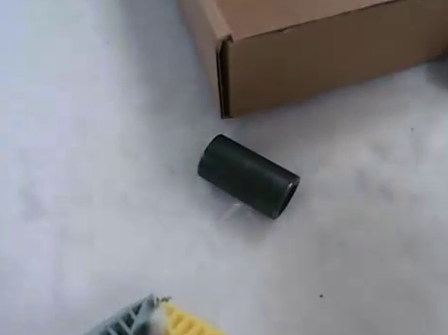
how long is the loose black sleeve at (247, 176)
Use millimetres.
38 millimetres.
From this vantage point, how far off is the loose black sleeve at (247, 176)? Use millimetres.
164 millimetres.
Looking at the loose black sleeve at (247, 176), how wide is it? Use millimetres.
18 millimetres.
